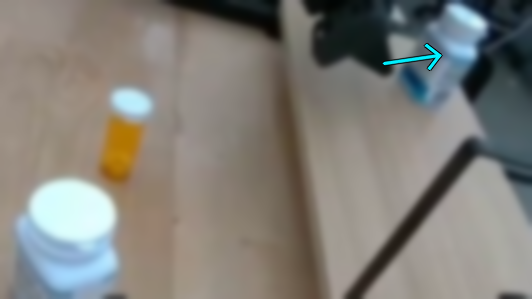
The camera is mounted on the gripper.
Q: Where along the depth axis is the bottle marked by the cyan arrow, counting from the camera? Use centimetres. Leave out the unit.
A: 51.5
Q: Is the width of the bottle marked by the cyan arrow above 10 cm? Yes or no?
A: No
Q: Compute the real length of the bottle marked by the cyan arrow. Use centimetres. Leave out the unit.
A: 9.3
